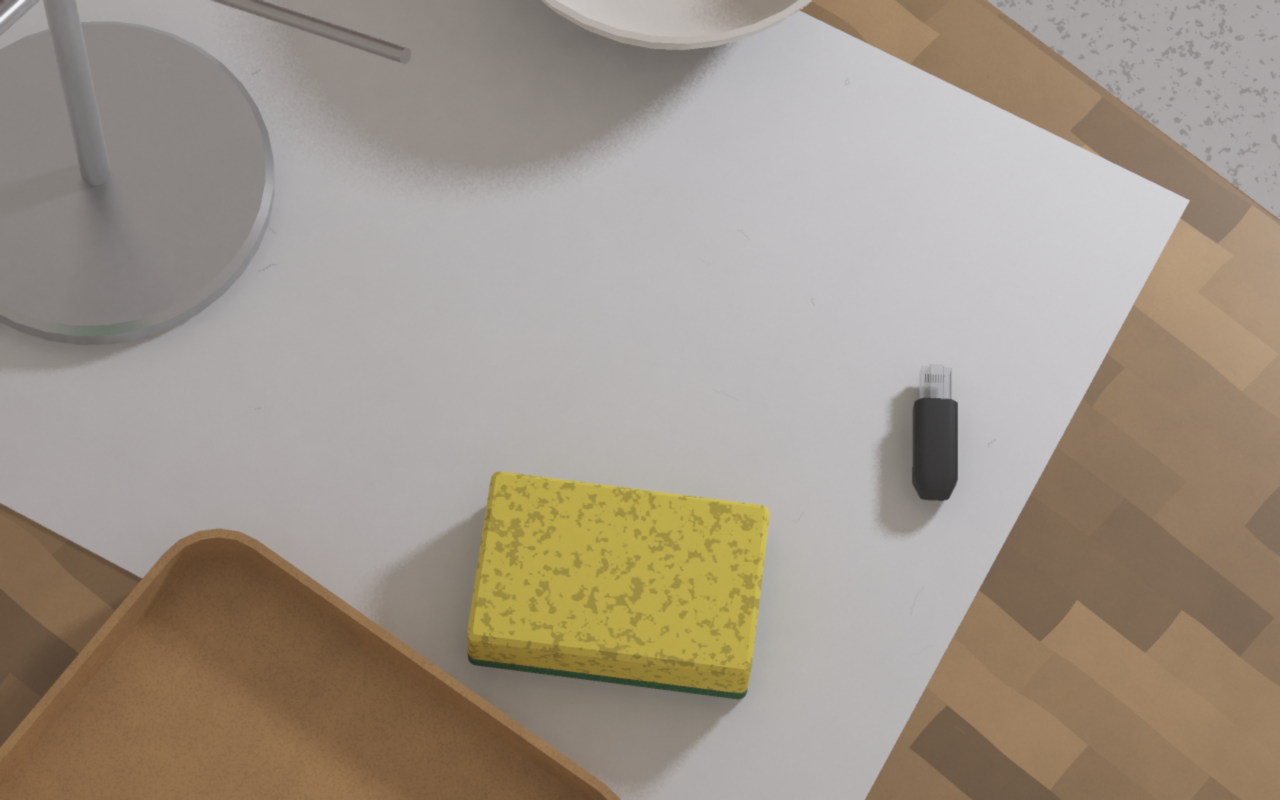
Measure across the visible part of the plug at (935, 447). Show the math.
Actual span ≈ 5.4 cm
Endpoints: (935, 364), (935, 500)
Span in pixels = 500 − 364 = 136 px
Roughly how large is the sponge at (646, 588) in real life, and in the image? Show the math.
Actual span ≈ 10.4 cm
Endpoints: (477, 567), (758, 603)
Span in pixels = √((758 − 477)² + (603 − 567)²) = 283 px
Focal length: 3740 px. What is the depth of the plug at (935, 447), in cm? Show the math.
Depth = focal length × actual span ÷ span in pixels = 3740 × 5.4 ÷ 136 = 148.5 cm
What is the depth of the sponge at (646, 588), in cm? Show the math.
Depth = focal length × actual span ÷ span in pixels = 3740 × 10.4 ÷ 283 = 137.4 cm
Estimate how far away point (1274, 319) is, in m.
1.461
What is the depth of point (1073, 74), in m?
1.502
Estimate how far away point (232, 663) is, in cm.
138.4
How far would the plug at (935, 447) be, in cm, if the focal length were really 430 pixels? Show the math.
Depth = focal length × actual span ÷ span in pixels = 430 × 5.4 ÷ 136 = 17.1 cm
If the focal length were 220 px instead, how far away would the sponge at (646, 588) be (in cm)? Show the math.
Depth = focal length × actual span ÷ span in pixels = 220 × 10.4 ÷ 283 = 8.1 cm
